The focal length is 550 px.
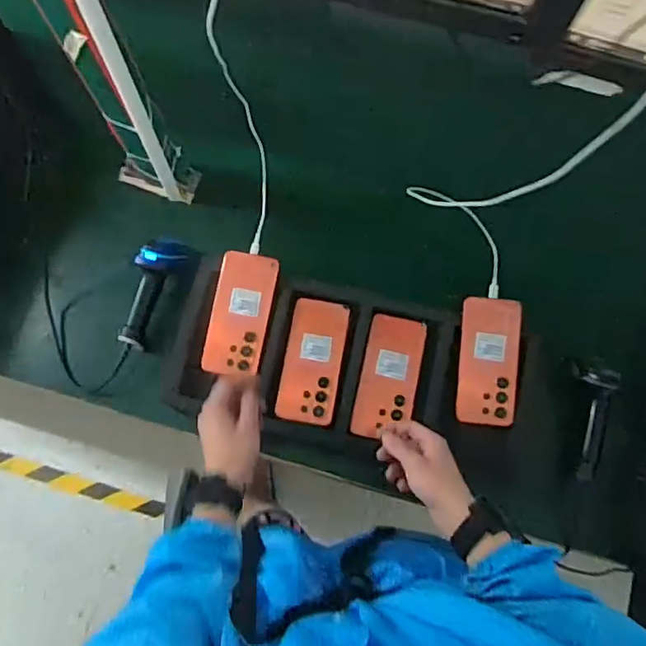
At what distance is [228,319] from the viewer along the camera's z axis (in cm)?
76.3

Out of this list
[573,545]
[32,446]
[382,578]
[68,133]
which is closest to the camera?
[382,578]

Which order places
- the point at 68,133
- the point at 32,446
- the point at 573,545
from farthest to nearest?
the point at 32,446 > the point at 68,133 > the point at 573,545

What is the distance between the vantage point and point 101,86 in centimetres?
63.8

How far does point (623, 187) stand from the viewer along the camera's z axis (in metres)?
0.703

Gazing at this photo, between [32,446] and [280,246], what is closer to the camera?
[280,246]

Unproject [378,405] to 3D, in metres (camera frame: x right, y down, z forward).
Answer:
(0.074, 0.111, 0.741)

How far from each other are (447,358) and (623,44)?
43.7cm

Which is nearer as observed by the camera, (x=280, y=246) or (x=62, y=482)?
(x=280, y=246)

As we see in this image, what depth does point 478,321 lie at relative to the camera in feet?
2.453

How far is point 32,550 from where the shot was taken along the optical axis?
4.503 ft

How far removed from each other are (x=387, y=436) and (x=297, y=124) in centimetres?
41.7

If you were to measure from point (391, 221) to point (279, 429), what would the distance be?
0.318 m

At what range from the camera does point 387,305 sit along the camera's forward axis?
2.509ft

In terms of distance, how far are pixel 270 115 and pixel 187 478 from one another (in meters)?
0.467

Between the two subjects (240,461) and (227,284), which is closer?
(240,461)

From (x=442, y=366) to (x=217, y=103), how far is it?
0.511 m

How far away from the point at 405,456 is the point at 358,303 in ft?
0.796

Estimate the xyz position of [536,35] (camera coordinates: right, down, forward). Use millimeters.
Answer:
(164, -220, 424)

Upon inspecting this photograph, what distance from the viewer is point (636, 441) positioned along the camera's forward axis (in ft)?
2.268

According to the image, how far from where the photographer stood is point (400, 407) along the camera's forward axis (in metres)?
0.740

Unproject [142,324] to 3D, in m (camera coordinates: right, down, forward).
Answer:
(-0.253, 0.002, 0.779)

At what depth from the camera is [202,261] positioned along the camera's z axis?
77.2 cm
